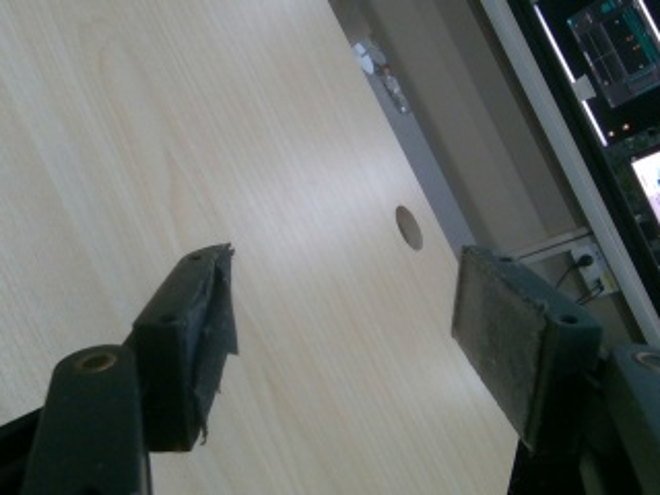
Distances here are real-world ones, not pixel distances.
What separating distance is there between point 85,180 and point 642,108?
1681 mm

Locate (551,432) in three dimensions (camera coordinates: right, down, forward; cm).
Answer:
(3.6, 3.0, 7.5)

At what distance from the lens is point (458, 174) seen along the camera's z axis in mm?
1782

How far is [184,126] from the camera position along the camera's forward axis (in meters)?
0.260

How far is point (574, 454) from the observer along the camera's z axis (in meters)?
0.075

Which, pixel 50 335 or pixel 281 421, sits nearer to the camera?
pixel 50 335

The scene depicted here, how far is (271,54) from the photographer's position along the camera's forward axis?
36.8 centimetres

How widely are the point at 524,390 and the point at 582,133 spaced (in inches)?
48.13

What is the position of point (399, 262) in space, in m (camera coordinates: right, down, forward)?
(0.064, 0.015, 0.424)

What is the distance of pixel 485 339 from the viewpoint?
0.299ft

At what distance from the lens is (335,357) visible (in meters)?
0.297

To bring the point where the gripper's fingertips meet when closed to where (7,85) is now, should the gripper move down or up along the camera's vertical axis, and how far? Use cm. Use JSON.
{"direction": "up", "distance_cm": 7.9}

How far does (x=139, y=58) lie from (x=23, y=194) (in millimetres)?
118

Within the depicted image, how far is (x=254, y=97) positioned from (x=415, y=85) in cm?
156.1

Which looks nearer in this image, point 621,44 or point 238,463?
point 238,463

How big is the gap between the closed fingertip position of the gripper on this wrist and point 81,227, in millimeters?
135

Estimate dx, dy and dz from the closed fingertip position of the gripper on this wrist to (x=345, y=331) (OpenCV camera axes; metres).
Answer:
(0.009, 0.050, 0.203)

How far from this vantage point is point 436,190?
2.637 meters

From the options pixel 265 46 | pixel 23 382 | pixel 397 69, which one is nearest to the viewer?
pixel 23 382

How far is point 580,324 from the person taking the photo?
71mm

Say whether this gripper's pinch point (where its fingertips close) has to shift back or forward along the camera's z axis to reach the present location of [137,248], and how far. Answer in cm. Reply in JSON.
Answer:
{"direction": "forward", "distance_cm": 9.4}

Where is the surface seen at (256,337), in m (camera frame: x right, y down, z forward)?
(-0.041, 0.050, 0.248)

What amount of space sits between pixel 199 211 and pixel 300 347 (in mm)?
102

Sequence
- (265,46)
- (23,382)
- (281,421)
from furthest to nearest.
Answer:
(265,46)
(281,421)
(23,382)

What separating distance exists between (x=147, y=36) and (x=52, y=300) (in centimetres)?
17.6

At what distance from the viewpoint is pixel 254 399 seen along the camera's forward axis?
0.232 meters

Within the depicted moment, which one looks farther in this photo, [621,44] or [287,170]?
[621,44]
